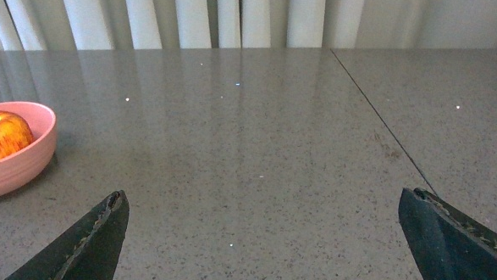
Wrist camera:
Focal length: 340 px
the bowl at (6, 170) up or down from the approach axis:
down
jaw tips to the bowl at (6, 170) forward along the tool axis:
0.151 m
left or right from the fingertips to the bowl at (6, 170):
left
